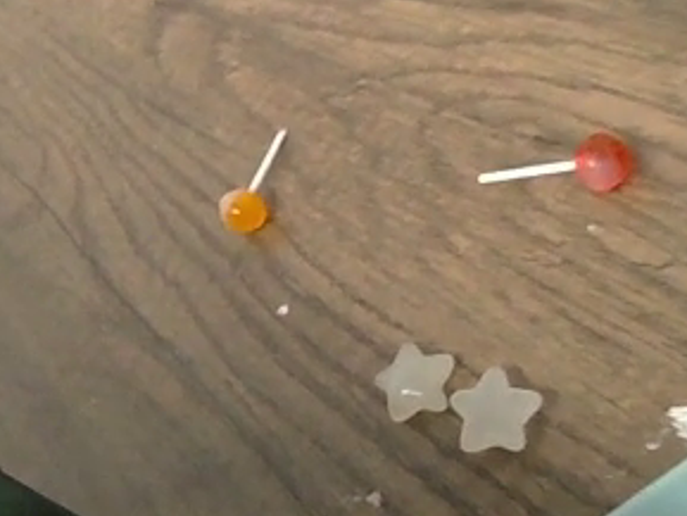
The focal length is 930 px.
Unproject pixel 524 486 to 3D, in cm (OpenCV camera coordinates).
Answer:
(4.1, 5.3, 21.9)

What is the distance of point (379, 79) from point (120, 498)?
0.157m

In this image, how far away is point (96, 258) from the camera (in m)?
0.336

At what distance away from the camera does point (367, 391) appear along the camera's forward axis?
0.253m

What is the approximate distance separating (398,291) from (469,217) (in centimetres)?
2.9

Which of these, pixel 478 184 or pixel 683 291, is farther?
pixel 478 184

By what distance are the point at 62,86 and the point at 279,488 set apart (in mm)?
237

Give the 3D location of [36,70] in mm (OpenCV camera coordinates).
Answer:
(-145, -89, 426)

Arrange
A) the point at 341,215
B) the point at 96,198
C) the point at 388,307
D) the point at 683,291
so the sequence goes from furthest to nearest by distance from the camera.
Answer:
the point at 96,198 > the point at 341,215 > the point at 388,307 > the point at 683,291

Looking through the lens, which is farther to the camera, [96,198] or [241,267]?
[96,198]

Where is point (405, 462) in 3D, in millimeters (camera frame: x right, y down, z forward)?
(15, 52, 237)

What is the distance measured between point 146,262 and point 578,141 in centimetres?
15.0

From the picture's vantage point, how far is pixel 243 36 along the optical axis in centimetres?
35.9

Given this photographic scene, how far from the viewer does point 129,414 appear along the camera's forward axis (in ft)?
0.949

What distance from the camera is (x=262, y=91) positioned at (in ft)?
1.105

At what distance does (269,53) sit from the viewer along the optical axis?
346 mm

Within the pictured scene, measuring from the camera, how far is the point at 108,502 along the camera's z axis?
275 mm

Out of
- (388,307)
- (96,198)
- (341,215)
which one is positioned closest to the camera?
(388,307)

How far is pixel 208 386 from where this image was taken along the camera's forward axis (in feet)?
0.916

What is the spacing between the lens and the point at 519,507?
0.713ft

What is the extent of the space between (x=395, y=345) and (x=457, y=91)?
3.39 inches

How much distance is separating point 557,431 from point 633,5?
0.129 m
